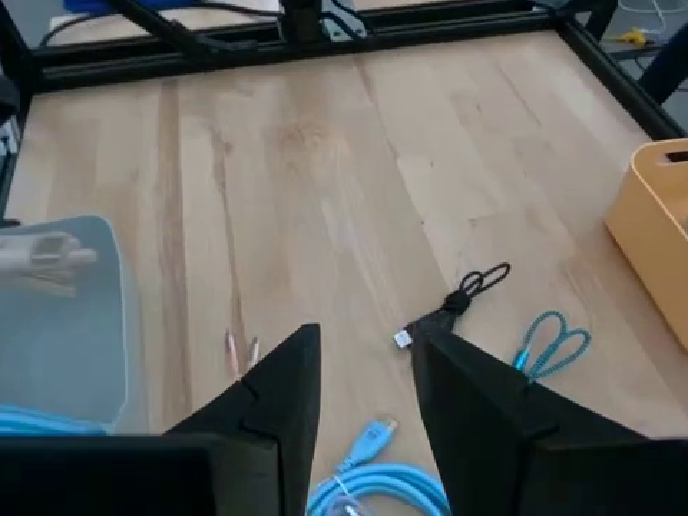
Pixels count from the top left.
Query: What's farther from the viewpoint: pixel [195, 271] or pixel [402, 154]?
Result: pixel [402, 154]
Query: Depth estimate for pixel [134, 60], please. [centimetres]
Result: approx. 59.1 centimeters
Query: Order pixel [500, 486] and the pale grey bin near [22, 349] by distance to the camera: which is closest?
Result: pixel [500, 486]
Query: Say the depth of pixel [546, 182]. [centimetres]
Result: approx. 50.8 centimeters
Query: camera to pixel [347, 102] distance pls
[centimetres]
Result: approx. 57.7 centimeters
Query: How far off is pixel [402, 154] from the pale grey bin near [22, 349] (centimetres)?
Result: approx. 41.7 centimeters
